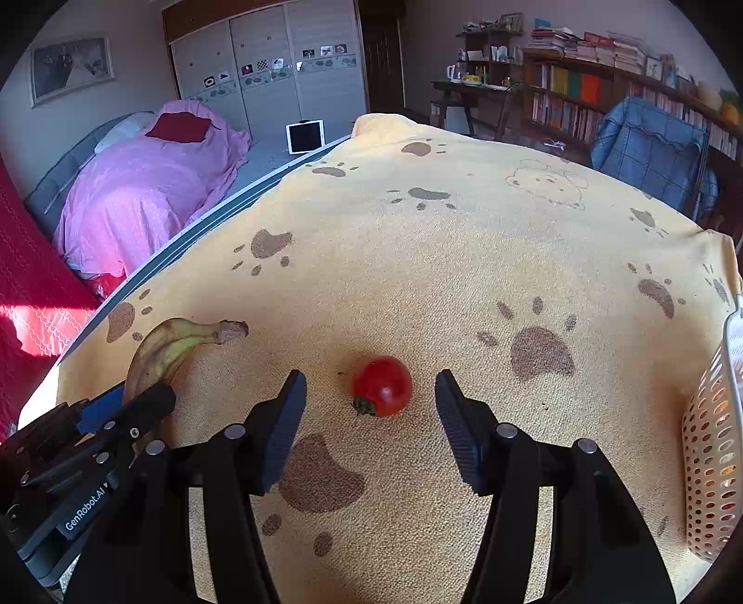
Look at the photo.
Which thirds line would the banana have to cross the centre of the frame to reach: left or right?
Right.
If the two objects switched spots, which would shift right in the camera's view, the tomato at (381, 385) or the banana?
The banana.
